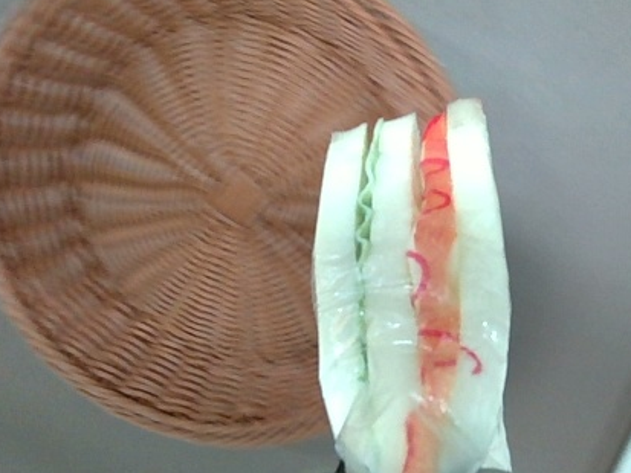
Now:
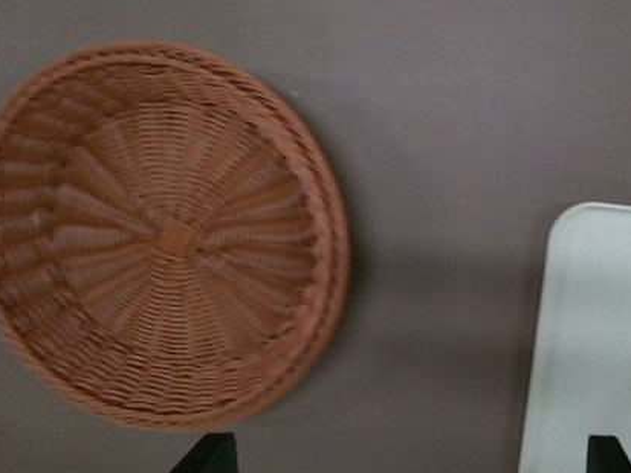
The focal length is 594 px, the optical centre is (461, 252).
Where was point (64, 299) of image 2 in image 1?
[73, 233]
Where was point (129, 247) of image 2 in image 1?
[174, 192]
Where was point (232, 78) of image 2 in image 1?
[387, 23]
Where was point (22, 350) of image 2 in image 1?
[4, 287]
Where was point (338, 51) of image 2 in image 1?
[508, 25]
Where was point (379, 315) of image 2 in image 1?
hidden
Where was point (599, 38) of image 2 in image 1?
out of view
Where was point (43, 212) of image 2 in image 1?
[77, 118]
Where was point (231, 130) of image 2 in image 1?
[349, 84]
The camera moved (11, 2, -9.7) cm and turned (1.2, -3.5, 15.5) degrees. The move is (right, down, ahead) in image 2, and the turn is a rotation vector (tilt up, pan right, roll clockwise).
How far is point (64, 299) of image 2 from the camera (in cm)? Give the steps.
Match in image 1: (73, 233)
Lens distortion: small
With the camera's turn undone = (73, 233) rotated by (-1.2, 3.5, -15.5) degrees = (132, 342)
Disparity in x = 132 - 64 = 68 px
Pixels from centre = 132 - 461 = -329 px
Depth = (focal length × move right - pixels from centre × move ahead) / disparity = (594 × 11 - (-329) × (-9.7)) / 68 = (6534 - 3191.3) / 68 = 3342.7 / 68 = 49.2 cm
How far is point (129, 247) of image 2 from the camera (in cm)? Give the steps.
Match in image 1: (174, 192)
Lens distortion: small
With the camera's turn undone = (174, 192) rotated by (-1.2, 3.5, -15.5) degrees = (214, 278)
Disparity in x = 214 - 129 = 85 px
Pixels from centre = 214 - 461 = -247 px
Depth = (focal length × move right - pixels from centre × move ahead) / disparity = (594 × 11 - (-247) × (-9.7)) / 85 = (6534 - 2395.9) / 85 = 4138.1 / 85 = 48.7 cm
